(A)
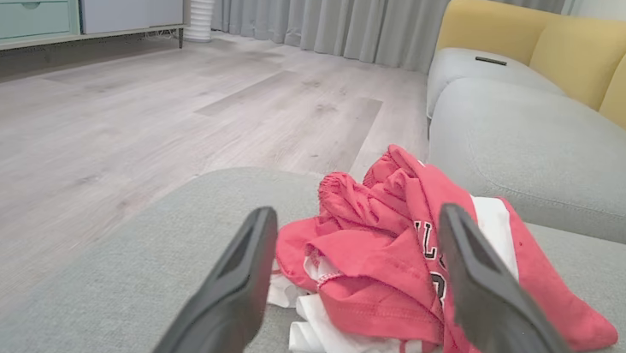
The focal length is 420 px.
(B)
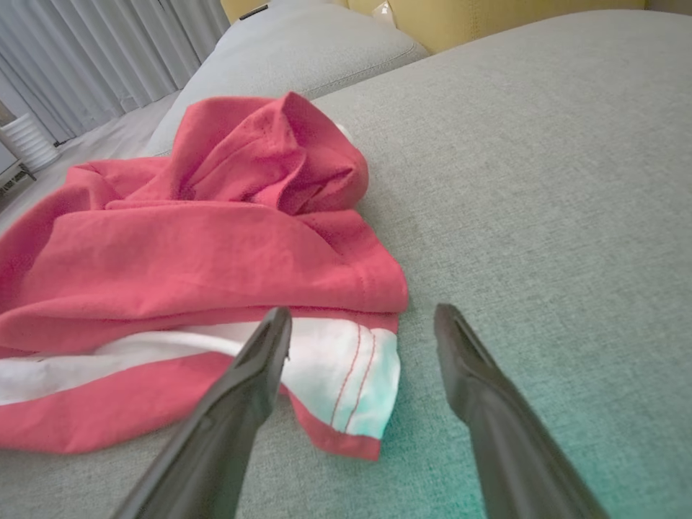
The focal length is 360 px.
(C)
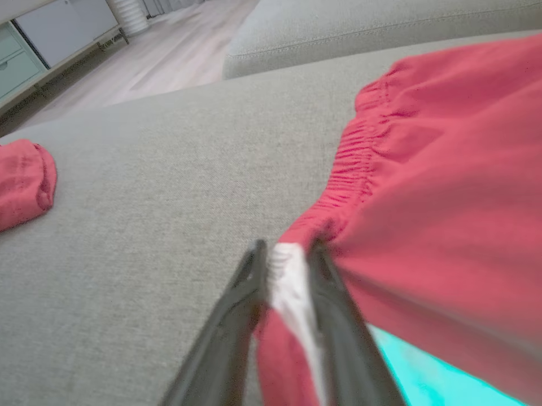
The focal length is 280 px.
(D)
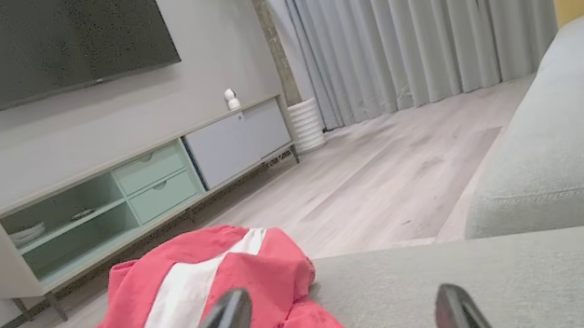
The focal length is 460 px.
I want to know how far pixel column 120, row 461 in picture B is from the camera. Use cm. 14
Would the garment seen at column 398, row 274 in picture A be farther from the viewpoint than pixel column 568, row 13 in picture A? no
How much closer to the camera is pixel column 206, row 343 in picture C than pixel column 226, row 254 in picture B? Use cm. 8
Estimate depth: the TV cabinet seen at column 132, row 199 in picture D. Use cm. 231
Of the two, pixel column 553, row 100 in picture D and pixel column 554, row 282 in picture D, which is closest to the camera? pixel column 554, row 282 in picture D
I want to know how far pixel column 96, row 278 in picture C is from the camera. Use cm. 14
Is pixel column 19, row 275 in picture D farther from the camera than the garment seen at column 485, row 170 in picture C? yes
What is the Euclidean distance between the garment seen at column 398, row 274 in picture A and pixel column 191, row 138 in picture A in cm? 142
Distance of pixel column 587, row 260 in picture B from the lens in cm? 14
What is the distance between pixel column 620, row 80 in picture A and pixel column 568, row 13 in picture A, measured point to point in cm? 207
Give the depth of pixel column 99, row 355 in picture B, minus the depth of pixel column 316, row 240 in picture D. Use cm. -156
